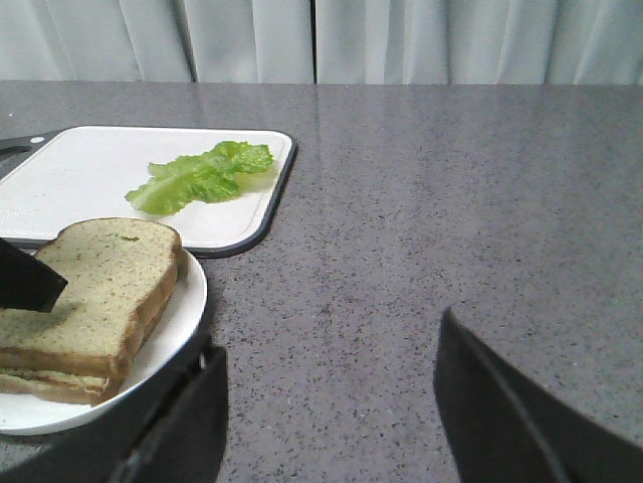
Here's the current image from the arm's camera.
<question>Is less or more of the lettuce found on the photo's right half than on its left half?
(1) less (2) more</question>
<answer>(1)</answer>
<question>From the wrist camera's view, on which side of the gripper, right or left, could another object sit while sharing the lettuce's side?
(1) right (2) left</question>
<answer>(2)</answer>
